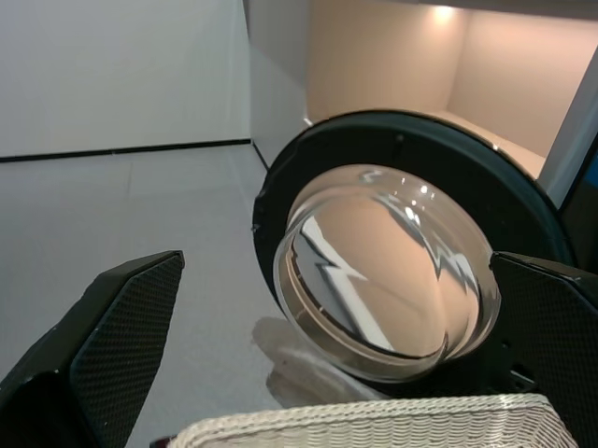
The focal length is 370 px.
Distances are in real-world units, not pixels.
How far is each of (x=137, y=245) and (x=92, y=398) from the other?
1.13 meters

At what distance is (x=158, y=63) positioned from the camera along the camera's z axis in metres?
1.51

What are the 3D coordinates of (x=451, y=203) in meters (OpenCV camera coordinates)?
(0.154, -0.025, 0.364)

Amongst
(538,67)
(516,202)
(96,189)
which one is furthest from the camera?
(96,189)

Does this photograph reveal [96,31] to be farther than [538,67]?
Yes

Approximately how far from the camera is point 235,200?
54.10 inches

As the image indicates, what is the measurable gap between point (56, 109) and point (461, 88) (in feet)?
5.00

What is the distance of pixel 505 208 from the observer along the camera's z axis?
339 mm

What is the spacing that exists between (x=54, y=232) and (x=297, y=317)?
98.2 cm

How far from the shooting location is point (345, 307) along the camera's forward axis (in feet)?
1.56

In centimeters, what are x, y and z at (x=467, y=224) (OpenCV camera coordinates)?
(16.9, -0.4, 36.3)

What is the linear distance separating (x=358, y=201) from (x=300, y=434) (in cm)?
24.5

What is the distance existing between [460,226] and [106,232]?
3.587ft

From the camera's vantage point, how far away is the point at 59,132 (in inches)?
60.04

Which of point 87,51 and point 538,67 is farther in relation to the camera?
point 87,51

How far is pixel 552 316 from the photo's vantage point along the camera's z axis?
0.08 metres

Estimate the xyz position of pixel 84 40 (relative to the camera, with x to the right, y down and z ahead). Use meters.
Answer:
(-0.806, -0.716, 1.379)

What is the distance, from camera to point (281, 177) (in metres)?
0.49

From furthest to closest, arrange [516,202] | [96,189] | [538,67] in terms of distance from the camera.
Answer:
[96,189], [538,67], [516,202]

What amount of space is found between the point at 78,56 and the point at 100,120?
25.6 centimetres

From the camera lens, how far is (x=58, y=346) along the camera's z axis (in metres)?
0.06

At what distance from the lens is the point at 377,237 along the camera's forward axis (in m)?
0.42

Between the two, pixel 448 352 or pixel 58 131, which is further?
pixel 58 131
